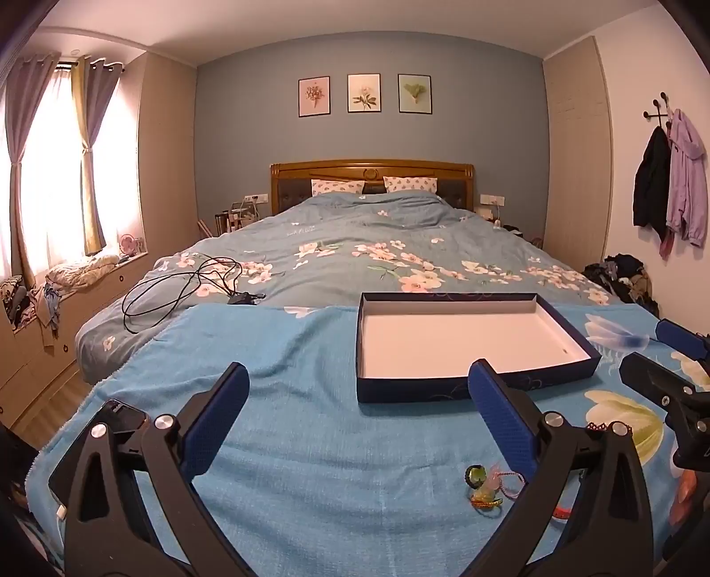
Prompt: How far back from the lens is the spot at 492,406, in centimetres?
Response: Roughly 8.4 centimetres.

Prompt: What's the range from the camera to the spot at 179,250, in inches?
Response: About 89.1 inches.

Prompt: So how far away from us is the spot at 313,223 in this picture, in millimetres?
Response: Roughly 1493 millimetres from the viewpoint.

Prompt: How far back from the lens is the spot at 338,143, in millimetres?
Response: Depth: 2172 millimetres.

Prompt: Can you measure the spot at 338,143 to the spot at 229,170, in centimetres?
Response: About 111.9 centimetres, straight-line.

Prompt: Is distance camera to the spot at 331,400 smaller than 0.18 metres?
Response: No

